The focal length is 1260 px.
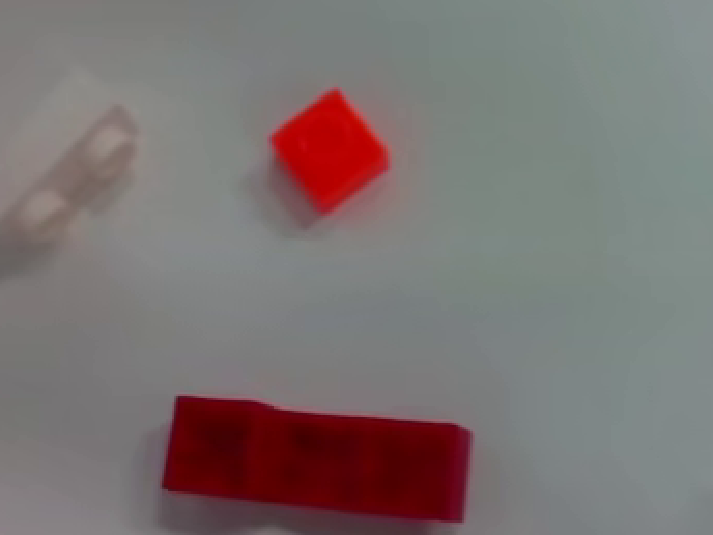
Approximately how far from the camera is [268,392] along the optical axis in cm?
22.2

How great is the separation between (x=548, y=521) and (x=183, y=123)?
0.097m

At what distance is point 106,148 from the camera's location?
0.731ft

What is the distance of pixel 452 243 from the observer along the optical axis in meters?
0.225

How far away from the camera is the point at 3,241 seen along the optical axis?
0.232 metres

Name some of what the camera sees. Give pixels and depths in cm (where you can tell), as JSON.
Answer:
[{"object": "long red block", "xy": [314, 457], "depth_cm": 21.0}, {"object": "whitish clear brick", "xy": [52, 173]}, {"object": "small red cube", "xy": [332, 152], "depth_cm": 22.2}]

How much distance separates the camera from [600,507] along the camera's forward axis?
8.38 inches

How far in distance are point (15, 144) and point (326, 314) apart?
61 millimetres

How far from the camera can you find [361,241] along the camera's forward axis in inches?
8.91

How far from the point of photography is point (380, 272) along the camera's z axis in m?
0.225

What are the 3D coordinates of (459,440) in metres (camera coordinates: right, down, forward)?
(0.017, 0.028, 0.204)

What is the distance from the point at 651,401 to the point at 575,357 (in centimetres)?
1.5

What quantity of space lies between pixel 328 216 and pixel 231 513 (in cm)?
5.4

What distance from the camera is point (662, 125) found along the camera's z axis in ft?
0.741

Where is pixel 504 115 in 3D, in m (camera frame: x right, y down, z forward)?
(0.027, -0.028, 0.229)
